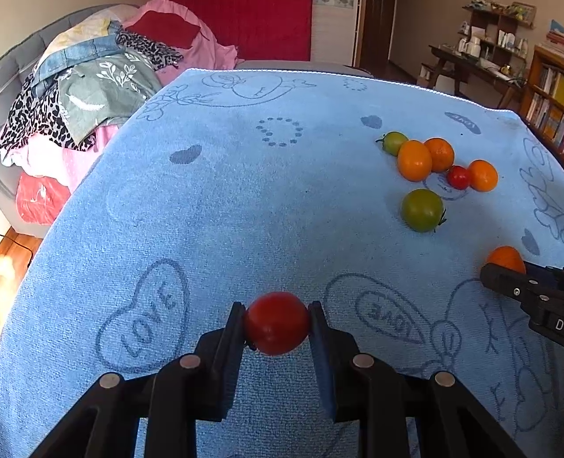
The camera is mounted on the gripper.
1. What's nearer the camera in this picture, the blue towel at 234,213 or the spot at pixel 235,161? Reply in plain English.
The closer one is the blue towel at 234,213.
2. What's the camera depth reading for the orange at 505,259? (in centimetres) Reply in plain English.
Roughly 15 cm.
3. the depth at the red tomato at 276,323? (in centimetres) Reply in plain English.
10 cm, roughly.
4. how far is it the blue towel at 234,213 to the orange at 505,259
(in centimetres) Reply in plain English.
Estimated: 21 cm.
